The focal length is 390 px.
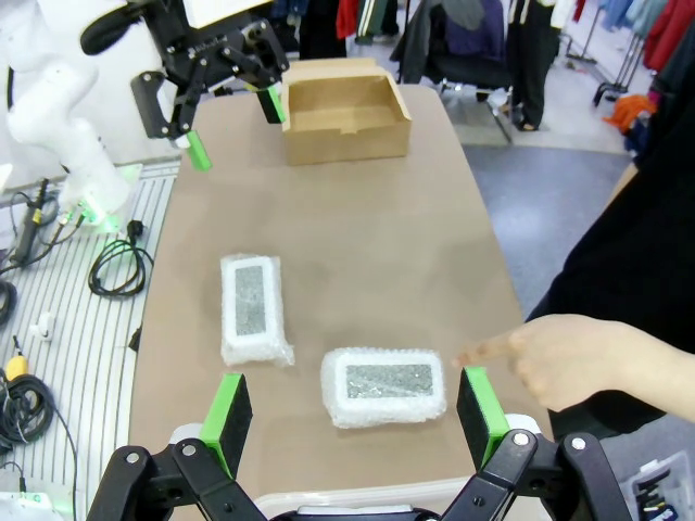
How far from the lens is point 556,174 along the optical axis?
2.13m

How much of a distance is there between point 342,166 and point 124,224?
541 millimetres

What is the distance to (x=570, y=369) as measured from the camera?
288 millimetres

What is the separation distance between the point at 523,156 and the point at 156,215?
6.842ft

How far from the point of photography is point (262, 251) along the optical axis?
646 mm

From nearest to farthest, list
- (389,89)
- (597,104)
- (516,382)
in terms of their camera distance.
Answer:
(516,382)
(389,89)
(597,104)

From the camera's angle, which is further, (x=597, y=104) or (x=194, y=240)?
(x=597, y=104)

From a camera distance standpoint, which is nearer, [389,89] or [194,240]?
[194,240]

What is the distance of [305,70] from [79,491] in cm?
101.4

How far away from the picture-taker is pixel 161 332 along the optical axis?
0.56 m

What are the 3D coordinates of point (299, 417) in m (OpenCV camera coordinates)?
(-0.065, 0.197, 0.499)

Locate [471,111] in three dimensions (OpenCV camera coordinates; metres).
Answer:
(0.816, -1.040, 2.393)

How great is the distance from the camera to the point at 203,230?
67.1cm

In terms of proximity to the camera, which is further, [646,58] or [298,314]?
[646,58]

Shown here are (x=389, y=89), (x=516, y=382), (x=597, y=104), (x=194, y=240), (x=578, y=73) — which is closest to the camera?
(x=516, y=382)

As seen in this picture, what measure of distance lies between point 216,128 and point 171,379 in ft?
1.89

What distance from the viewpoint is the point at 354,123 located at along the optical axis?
834mm

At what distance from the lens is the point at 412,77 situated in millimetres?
2075

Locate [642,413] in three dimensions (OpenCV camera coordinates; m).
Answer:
(0.498, 0.244, 0.507)

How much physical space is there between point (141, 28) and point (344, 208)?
148.5 cm

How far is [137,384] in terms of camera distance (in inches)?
20.27

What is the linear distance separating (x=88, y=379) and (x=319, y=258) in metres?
0.52

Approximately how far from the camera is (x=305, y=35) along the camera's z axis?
5.523 ft
